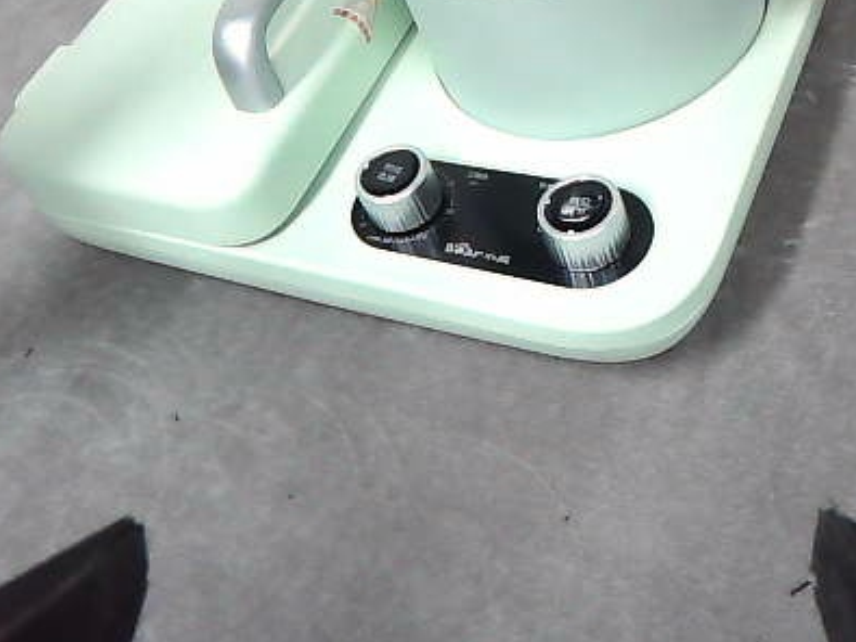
Decreasing the gripper's distance from the curved steel handle near (252, 3) requires a lateral move to the left.
Gripper direction (vertical, image) to get away from the curved steel handle near (252, 3): down.
